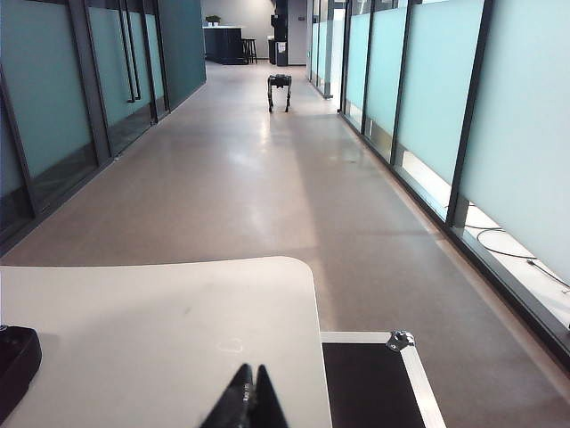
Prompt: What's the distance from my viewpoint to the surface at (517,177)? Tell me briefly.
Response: 1.63 m from the camera.

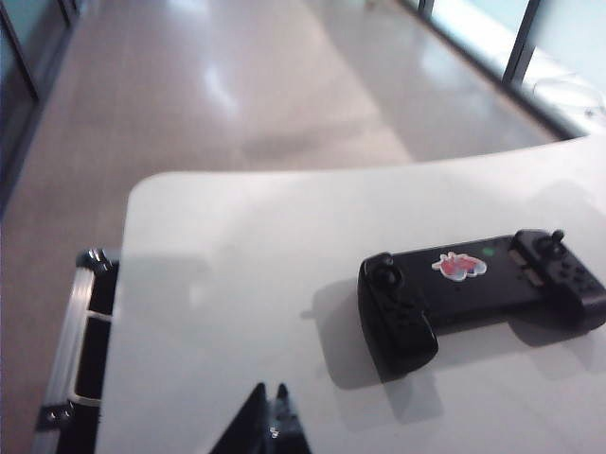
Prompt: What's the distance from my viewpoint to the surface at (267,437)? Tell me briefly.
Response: 0.09 m from the camera.

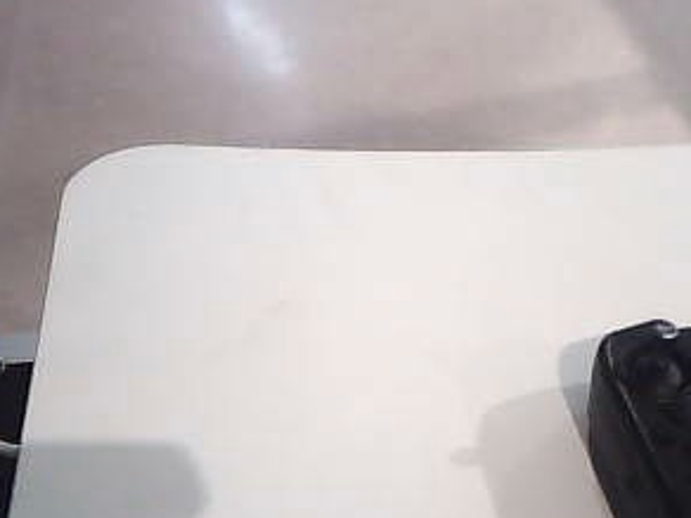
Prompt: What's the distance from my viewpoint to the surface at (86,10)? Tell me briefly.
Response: 2.31 m from the camera.

